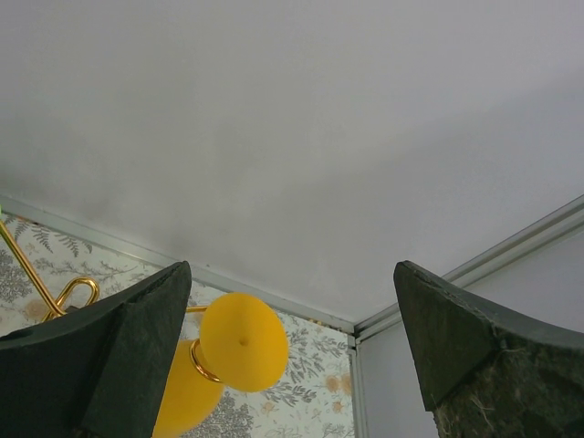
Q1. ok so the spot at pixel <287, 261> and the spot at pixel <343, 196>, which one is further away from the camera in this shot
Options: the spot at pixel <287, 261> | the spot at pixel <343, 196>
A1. the spot at pixel <287, 261>

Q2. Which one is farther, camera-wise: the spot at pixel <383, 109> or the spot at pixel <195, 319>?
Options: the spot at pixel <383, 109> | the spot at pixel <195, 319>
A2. the spot at pixel <195, 319>

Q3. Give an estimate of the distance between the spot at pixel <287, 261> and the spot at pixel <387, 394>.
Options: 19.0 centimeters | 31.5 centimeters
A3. 31.5 centimeters

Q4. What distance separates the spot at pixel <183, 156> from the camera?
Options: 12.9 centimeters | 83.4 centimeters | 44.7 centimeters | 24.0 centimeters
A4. 44.7 centimeters

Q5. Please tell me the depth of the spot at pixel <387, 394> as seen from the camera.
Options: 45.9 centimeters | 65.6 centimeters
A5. 65.6 centimeters

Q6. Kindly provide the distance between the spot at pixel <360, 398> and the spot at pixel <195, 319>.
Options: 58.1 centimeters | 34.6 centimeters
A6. 34.6 centimeters

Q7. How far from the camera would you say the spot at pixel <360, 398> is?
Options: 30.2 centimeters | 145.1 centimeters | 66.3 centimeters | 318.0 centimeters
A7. 66.3 centimeters

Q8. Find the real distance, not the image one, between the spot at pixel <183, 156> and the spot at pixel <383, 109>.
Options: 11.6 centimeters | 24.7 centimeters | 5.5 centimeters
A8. 24.7 centimeters

